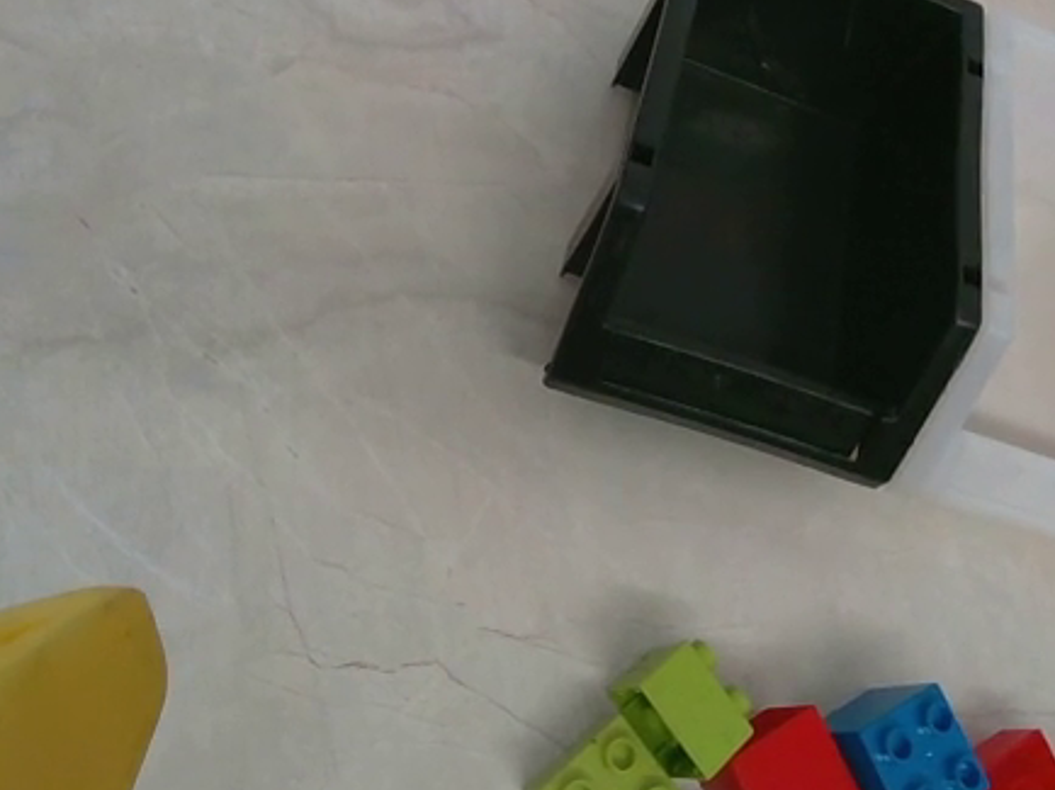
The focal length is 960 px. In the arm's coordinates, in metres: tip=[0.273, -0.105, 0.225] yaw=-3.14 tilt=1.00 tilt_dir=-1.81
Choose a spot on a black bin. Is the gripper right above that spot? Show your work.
Black bin: pixel (800, 188)
Where the gripper would land: (372, 739)
Error right in the image ≈ 0.146 m
Error up in the image ≈ 0.207 m
Image right, in the arm's axes = (cos(yaw), sin(yaw)) = (cos(-3.14), sin(-3.14)) = (-1.000, -0.002)
Image up, in the arm's axes = (-sin(yaw), cos(yaw)) = (0.002, -1.000)
Move = error right × image right + error up × image up = 0.146 × (-1.000, -0.002) + 0.207 × (0.002, -1.000) = (-0.146, -0.207) m
Goal = tip + move = (0.273, -0.105) + (-0.146, -0.207) = (0.127, -0.312) m
Length of the move = √((-0.146)² + (-0.207)²) = 0.253 m
Lined up (within 0.02 m)? 0.253 ≥ 0.02, so no
